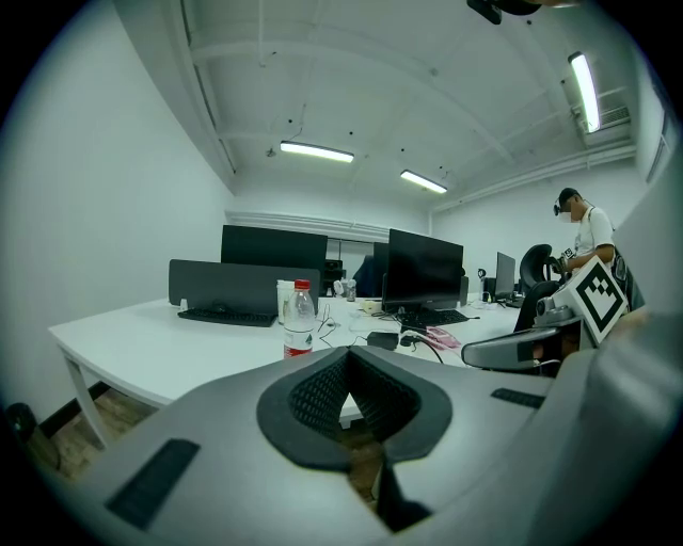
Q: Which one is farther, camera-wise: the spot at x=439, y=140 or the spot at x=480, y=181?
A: Farther: the spot at x=480, y=181
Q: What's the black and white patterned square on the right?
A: It's a printed fiducial marker, like an ArUco tag.
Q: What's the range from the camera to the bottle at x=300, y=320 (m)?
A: Close to 0.31 m.
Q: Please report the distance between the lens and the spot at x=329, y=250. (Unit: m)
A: Depth: 4.12 m.
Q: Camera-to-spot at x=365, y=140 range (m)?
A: Roughly 2.52 m from the viewpoint.
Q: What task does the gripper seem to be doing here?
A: Probably reaching for something on the desk
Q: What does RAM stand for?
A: Random access memory
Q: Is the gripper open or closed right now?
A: Looks partly open, holding nothing
